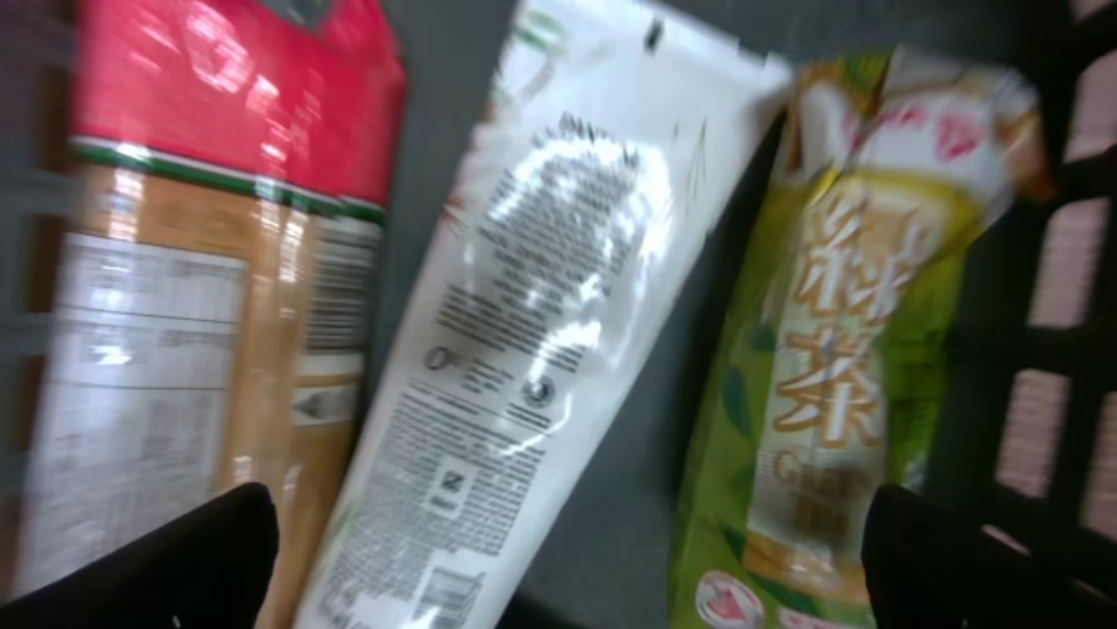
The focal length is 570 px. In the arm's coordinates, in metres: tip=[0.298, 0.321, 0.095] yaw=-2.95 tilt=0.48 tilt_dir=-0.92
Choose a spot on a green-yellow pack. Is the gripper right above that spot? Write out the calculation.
Green-yellow pack: at (910, 158)
Spot straight below the gripper: (602, 440)
Error right in the image ≈ 0.061 m
Error up in the image ≈ 0.064 m
Image right, in the arm's axes = (cos(yaw), sin(yaw)) = (cos(-2.95), sin(-2.95)) = (-0.982, -0.190)
Image up, in the arm's axes = (-sin(yaw), cos(yaw)) = (0.190, -0.982)
Move = error right × image right + error up × image up = 0.061 × (-0.982, -0.190) + 0.064 × (0.190, -0.982) = (-0.048, -0.074) m
New position = tip + move = (0.298, 0.321) + (-0.048, -0.074) = (0.250, 0.247) m
Distance to move = √((-0.048)² + (-0.074)²) = 0.088 m
Lined up (within 0.02 m)? 0.088 ≥ 0.02, so no
